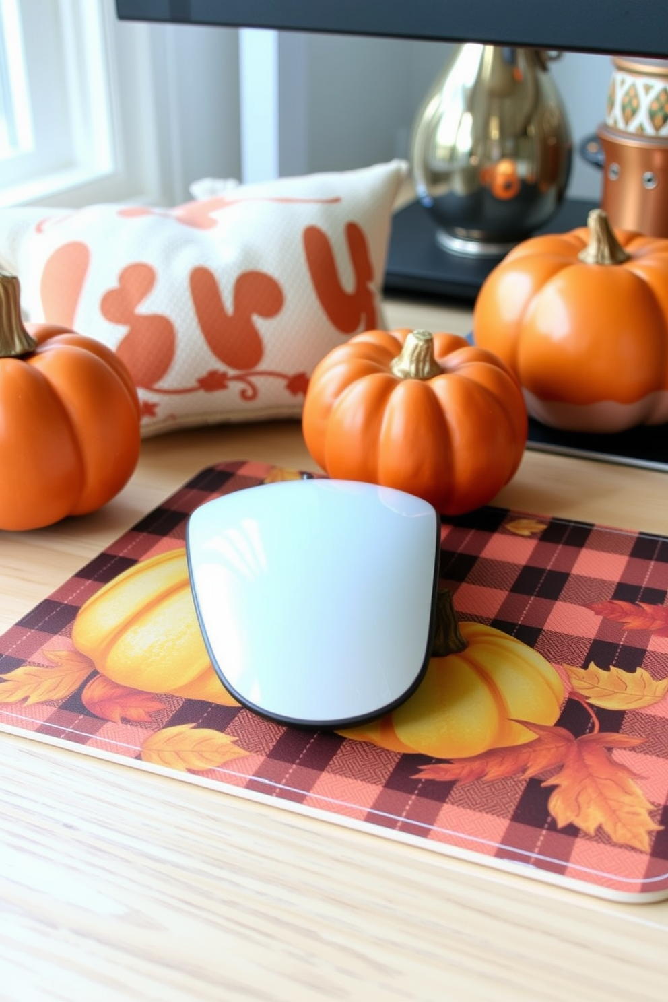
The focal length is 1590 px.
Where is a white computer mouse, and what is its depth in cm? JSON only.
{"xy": [316, 597], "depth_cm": 46.3}
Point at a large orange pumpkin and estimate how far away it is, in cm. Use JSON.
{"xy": [417, 416], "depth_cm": 55.3}
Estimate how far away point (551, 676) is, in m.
0.489
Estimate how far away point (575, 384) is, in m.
0.620
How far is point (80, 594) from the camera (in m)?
0.532
